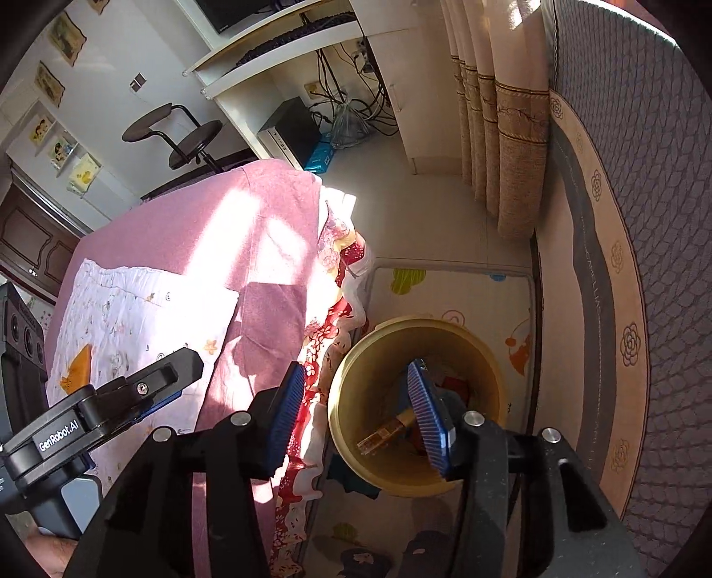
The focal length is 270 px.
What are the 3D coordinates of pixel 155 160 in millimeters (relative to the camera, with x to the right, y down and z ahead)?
(-1645, -1147, 1598)

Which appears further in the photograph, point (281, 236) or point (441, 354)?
point (441, 354)

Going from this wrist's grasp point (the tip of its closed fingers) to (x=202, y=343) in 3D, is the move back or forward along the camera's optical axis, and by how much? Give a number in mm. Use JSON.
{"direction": "forward", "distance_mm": 126}

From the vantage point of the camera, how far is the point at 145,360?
24.1cm

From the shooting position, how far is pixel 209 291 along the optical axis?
0.273m

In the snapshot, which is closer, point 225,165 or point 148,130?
point 148,130

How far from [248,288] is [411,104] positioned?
0.740 m

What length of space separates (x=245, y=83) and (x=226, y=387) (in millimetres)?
1206

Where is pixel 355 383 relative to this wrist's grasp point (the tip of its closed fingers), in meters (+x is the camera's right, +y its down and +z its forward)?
(0.001, 0.119, 0.356)

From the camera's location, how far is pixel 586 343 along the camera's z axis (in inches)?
9.63

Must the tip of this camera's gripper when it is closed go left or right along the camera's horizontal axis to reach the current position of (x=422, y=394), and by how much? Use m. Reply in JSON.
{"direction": "right", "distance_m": 0.024}

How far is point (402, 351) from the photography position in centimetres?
53.8

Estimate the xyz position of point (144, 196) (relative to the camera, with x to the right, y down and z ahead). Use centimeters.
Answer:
(-226.5, -109.9, 214.4)

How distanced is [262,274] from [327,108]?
3.868 ft

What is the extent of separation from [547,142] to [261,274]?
54.4cm

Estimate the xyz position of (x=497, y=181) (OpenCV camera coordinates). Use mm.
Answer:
(351, -289, 562)

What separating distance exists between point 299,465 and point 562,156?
0.749 metres

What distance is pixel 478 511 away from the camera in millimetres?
42

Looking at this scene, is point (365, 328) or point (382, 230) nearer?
point (365, 328)

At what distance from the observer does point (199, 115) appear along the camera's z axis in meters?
1.188

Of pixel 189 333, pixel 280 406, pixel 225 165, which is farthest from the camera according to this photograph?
pixel 225 165

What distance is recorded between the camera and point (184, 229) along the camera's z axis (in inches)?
13.17

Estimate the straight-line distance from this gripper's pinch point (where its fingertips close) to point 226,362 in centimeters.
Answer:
20.0

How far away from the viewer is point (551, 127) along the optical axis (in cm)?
32.1

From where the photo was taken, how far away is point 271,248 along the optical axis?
0.356 meters

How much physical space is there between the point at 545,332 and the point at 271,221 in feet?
1.986

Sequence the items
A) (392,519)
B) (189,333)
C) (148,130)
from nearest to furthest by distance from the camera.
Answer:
(189,333) < (392,519) < (148,130)
